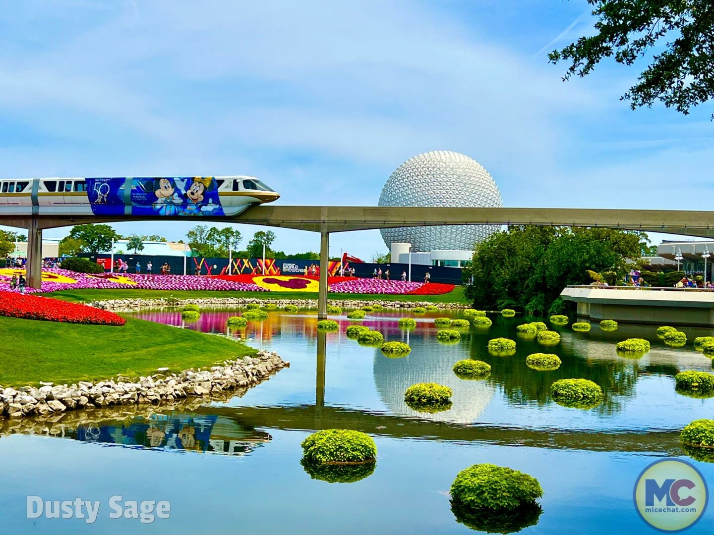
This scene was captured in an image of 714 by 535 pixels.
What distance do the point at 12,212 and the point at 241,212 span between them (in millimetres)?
16331

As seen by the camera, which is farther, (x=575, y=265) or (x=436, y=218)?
(x=575, y=265)

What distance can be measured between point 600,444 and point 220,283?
188 ft

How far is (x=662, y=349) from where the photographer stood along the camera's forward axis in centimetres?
2983

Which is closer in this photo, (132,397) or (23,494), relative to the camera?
(23,494)

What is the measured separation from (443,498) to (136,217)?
126ft

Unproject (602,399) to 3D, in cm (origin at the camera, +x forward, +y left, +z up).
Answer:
(1778, -623, -334)

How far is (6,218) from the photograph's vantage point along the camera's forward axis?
156 feet

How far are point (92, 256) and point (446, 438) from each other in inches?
2826

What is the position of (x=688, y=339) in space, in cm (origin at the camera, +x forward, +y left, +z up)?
(3538, -1672, -361)

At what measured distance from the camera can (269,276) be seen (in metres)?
73.3

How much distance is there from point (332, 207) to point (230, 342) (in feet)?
63.4

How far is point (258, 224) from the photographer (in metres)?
43.7

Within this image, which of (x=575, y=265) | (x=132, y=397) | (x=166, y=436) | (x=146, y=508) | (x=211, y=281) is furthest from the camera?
(x=211, y=281)

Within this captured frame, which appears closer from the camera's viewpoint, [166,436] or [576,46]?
[576,46]

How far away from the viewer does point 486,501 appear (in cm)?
961

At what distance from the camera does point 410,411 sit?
1588cm

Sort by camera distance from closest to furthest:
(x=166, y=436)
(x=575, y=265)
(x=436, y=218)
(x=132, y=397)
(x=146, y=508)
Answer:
(x=146, y=508), (x=166, y=436), (x=132, y=397), (x=436, y=218), (x=575, y=265)

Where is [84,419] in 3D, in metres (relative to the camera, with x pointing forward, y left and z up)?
(13.96, 5.42, -3.03)

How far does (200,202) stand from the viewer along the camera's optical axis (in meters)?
42.6

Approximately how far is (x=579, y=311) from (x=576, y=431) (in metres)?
38.7

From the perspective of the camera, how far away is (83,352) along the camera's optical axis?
1834 cm

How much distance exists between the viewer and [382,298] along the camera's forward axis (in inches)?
2611
